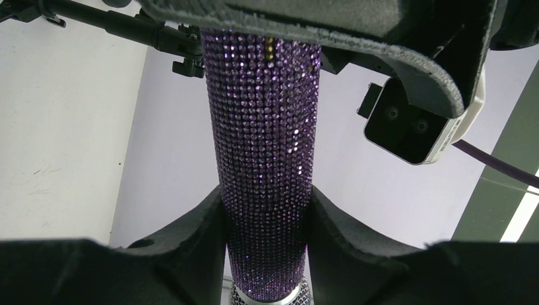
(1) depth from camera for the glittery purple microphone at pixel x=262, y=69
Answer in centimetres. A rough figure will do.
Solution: 8
